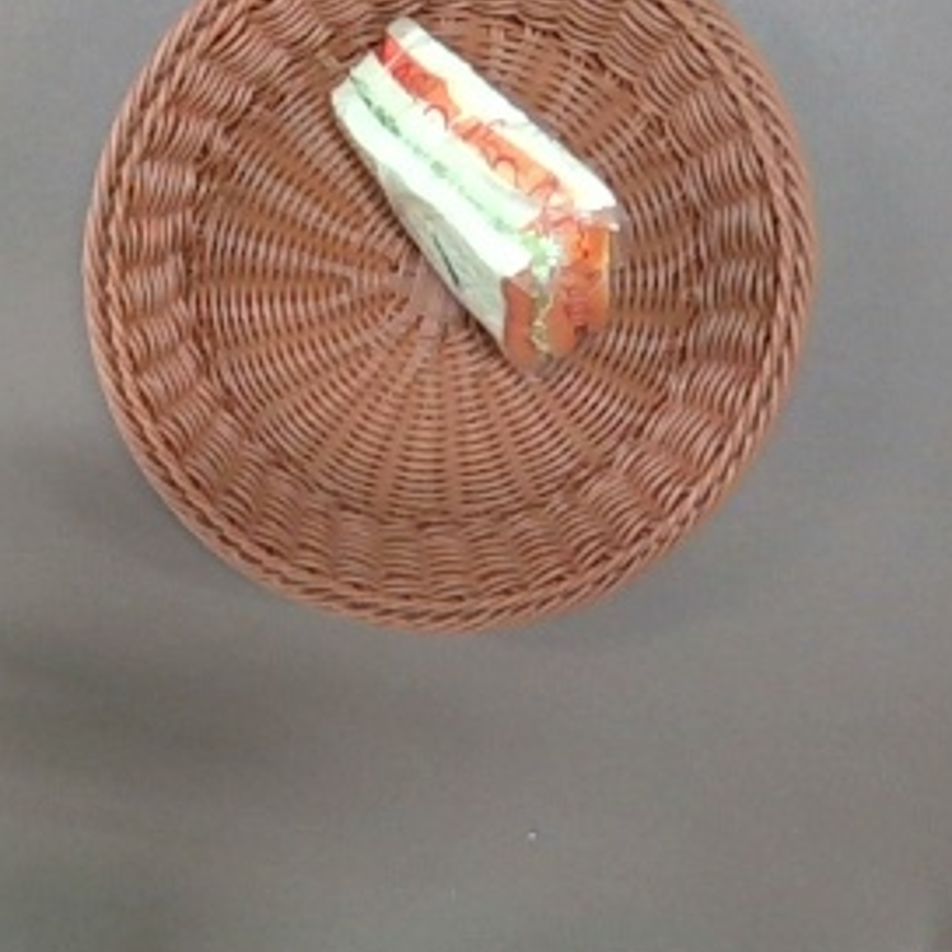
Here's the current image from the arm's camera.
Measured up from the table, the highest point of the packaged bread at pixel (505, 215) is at 13.0cm.
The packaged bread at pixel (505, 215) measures 6.3cm across.
